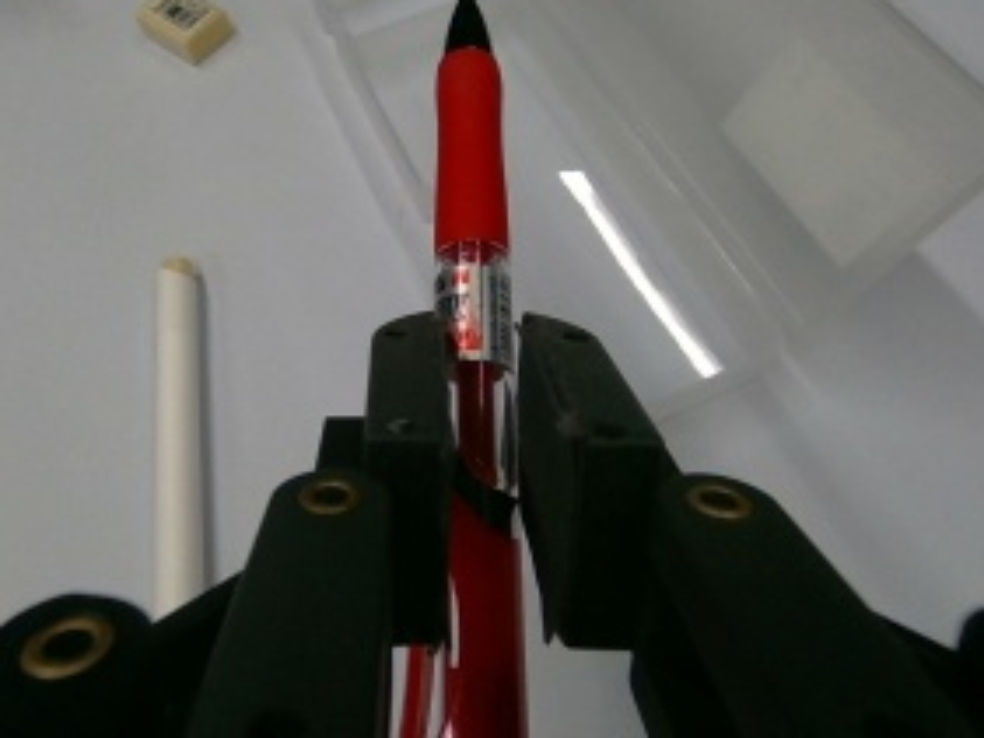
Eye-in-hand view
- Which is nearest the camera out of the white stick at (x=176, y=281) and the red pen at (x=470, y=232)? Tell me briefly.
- Should be the red pen.
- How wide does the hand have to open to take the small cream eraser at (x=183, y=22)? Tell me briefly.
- Just about 0.033 m.
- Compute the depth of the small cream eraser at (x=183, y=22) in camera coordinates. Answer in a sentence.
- It's 0.298 m away.
